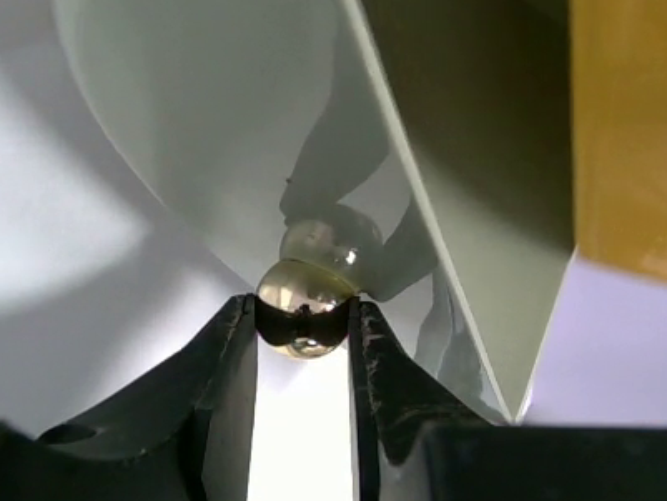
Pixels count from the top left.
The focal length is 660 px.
[request] How much distance separates the camera from the spot at 39,275?
[reply] about 0.152 meters
[request] Camera-wise, the small shiny ball knob at 300,288 or the spot at 494,332, which is closer?
[reply] the small shiny ball knob at 300,288
[request] Say which is nearer to the lens: the spot at 135,441 or the spot at 212,74.
[reply] the spot at 135,441
[request] Who's closer to the camera, the spot at 539,220 or the spot at 298,69?
[reply] the spot at 298,69
[request] What's the spatial distance between the spot at 39,275 and the small shiny ball knob at 300,288?
[reply] about 0.063 meters
[request] Let me check the distance from the spot at 135,441 to the spot at 298,69.
[reply] about 0.073 meters
[request] Looking at this photo, what's the depth of the spot at 622,367?
[reply] about 0.693 meters
[request] How far apart, point to point, are the spot at 494,332 and the spot at 212,74?
[reply] about 0.137 meters
